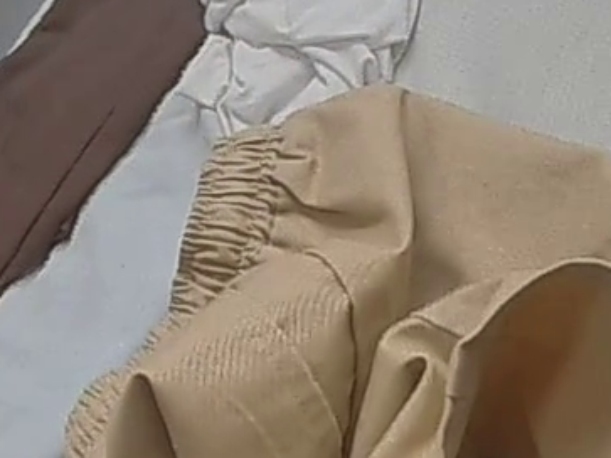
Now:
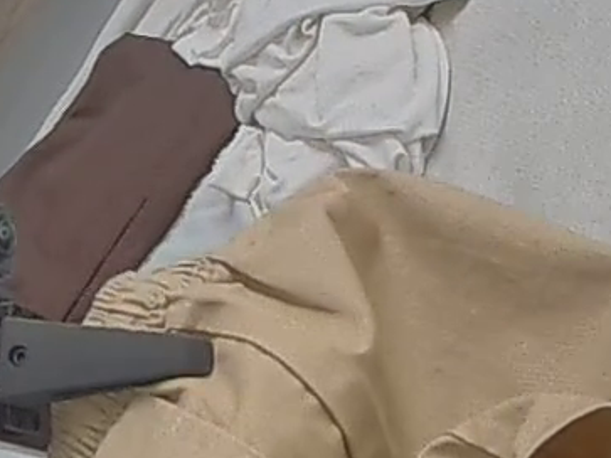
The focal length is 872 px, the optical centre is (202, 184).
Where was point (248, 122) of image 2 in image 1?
[217, 31]
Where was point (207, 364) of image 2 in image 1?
moved
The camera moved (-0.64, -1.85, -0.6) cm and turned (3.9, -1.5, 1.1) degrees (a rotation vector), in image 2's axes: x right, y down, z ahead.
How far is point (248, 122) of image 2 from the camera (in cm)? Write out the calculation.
Same point in image 1: (217, 31)
Lens distortion: small
With the camera's turn undone = (217, 31) rotated by (-3.9, 1.5, -1.1) degrees = (237, 91)
Disparity in y = 91 - 122 = -31 px
Pixels from centre = 91 - 184 = -93 px
Depth = (focal length × move down - pixels from centre × move ahead) / disparity = (872 × (-1.85) - (-93) × (-0.6)) / (-31) = (-1613.2 - 55.8) / (-31) = -1669 / (-31) = 53.8 cm
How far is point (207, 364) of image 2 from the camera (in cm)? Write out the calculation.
Same point in image 1: it moved, so can't triangulate
Depth by eye ≈ 26.3 cm
